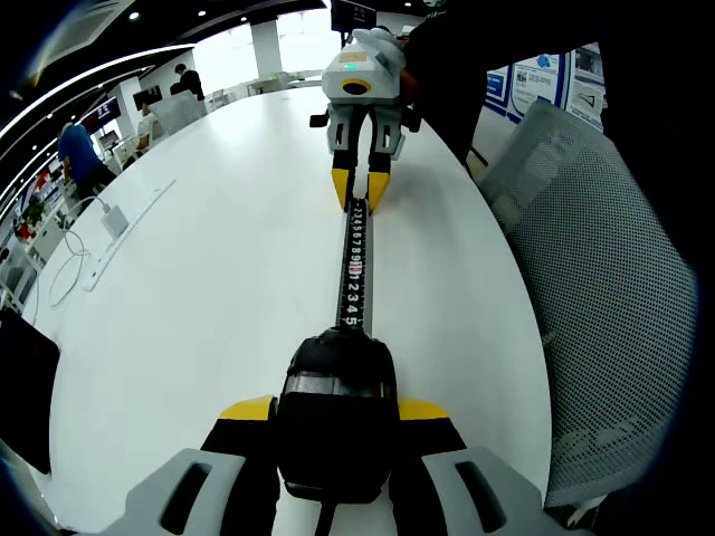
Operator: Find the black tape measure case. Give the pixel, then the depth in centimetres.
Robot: 336,414, 7.2 centimetres
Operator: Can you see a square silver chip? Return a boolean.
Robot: false
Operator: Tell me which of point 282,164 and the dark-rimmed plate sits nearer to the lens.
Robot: not found
